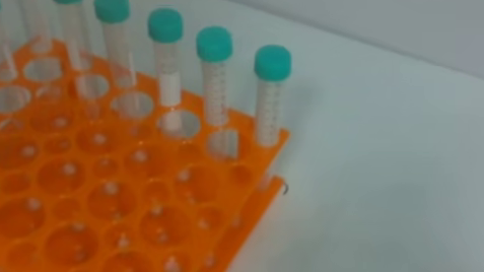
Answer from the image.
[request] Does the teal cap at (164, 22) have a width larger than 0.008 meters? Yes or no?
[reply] yes
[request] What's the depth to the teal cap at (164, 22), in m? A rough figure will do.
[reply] 0.35 meters
